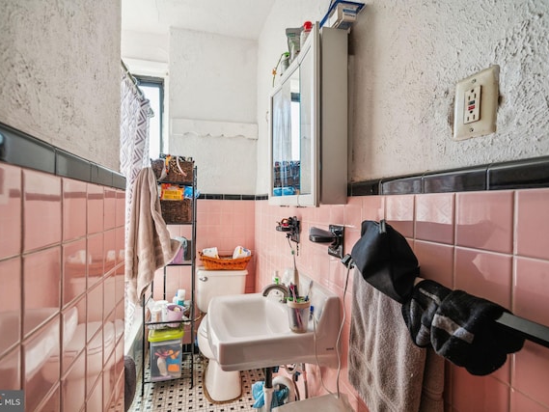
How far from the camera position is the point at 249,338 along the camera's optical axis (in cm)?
99

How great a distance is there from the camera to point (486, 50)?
1.85 ft

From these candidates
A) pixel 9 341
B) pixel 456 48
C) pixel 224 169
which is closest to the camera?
pixel 9 341

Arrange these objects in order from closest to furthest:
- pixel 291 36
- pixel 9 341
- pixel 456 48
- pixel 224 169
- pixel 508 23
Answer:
pixel 9 341 < pixel 508 23 < pixel 456 48 < pixel 291 36 < pixel 224 169

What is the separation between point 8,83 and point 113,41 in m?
0.48

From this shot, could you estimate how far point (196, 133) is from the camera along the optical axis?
2.31 m

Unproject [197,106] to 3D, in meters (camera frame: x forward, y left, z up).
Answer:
(2.34, 0.67, 0.86)

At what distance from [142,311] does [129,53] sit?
216cm

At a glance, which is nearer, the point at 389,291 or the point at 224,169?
the point at 389,291

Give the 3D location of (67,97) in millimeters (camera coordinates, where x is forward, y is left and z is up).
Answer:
(478, 372, 193)

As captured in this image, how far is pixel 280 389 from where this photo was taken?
4.19ft

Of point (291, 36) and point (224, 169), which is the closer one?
point (291, 36)

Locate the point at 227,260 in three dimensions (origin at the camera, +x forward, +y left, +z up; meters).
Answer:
(2.11, 0.37, -0.42)

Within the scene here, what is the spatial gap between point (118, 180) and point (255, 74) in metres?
2.07

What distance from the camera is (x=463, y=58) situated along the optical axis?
609mm

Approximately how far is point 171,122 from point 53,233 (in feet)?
6.77

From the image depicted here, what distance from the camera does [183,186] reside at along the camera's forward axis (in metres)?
1.97

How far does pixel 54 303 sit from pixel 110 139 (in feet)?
1.50

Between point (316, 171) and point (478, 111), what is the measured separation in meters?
0.48

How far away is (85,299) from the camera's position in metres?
0.53

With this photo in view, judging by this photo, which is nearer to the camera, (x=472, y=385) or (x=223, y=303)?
(x=472, y=385)

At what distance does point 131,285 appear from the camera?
4.84ft

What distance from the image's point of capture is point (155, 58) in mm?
2433
